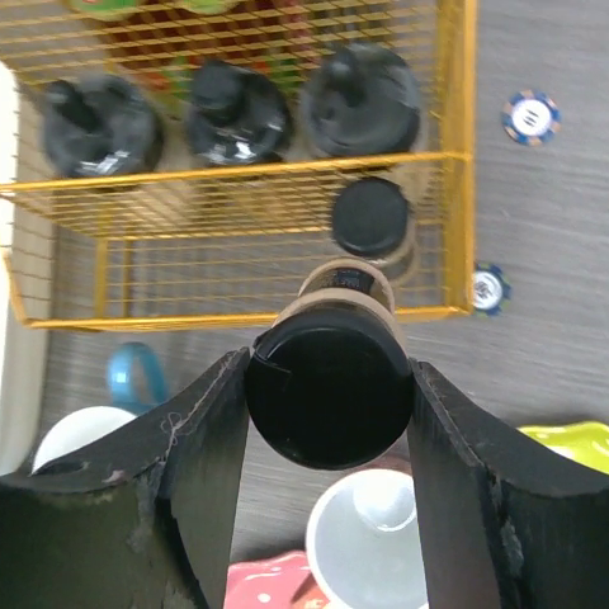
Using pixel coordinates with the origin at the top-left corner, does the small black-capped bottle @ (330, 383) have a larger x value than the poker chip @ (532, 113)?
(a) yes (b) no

(b)

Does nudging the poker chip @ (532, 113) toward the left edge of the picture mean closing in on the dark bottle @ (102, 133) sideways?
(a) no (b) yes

(b)

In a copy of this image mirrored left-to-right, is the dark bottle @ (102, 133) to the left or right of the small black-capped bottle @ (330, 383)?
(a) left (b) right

(b)

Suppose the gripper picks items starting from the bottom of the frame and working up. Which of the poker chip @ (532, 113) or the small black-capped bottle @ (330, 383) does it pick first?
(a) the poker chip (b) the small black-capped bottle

(b)

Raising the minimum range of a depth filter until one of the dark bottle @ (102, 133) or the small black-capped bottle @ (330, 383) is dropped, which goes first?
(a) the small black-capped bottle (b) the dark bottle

(a)

